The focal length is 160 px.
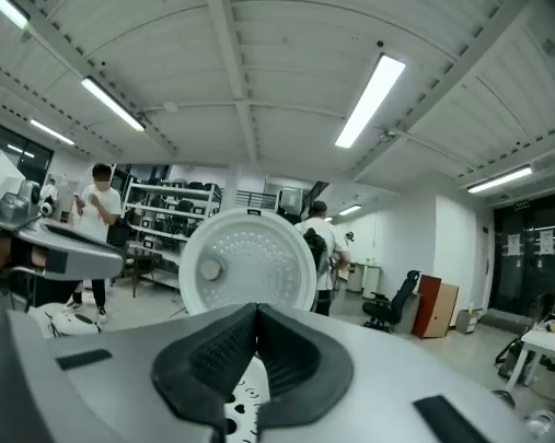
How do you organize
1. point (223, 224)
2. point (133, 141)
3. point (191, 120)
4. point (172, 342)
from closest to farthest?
1. point (172, 342)
2. point (223, 224)
3. point (191, 120)
4. point (133, 141)

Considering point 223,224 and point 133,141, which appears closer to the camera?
point 223,224

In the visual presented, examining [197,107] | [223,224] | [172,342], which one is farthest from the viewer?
[197,107]

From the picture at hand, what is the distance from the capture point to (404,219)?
3.023 meters

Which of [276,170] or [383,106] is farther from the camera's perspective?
[276,170]

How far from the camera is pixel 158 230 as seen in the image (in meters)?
2.655

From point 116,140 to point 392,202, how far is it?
6674 mm

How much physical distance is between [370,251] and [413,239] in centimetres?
137.9

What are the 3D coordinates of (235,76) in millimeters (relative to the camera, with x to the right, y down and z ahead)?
(-376, -1452, 1292)

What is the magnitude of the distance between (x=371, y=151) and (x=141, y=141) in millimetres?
4615

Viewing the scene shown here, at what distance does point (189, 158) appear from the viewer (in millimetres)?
3229

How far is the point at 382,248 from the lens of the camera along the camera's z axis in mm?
3564

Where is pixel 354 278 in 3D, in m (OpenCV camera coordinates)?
(1.974, 1.436, 3.944)

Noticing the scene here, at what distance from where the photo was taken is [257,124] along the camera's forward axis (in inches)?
90.99

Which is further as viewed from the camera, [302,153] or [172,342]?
[302,153]

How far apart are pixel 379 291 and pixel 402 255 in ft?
3.195

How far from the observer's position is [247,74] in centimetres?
145.1

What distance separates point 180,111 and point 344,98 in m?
2.310

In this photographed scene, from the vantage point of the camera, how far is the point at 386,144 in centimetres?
204.4

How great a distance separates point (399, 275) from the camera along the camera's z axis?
2.857m

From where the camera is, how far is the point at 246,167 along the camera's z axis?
128.97 inches

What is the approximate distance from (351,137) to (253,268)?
1.946m

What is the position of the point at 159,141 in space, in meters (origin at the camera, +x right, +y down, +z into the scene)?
(-2.328, -1.631, 2.629)
